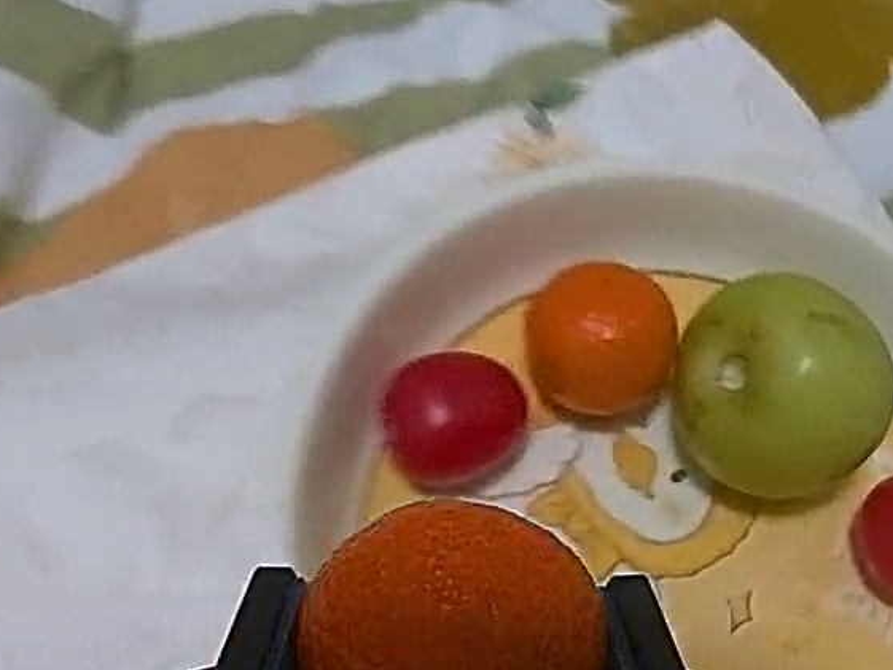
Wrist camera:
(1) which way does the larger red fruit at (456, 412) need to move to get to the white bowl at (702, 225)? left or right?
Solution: right
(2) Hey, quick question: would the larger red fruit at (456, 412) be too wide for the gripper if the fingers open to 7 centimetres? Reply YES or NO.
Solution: NO
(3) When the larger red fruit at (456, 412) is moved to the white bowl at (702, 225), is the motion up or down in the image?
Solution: up
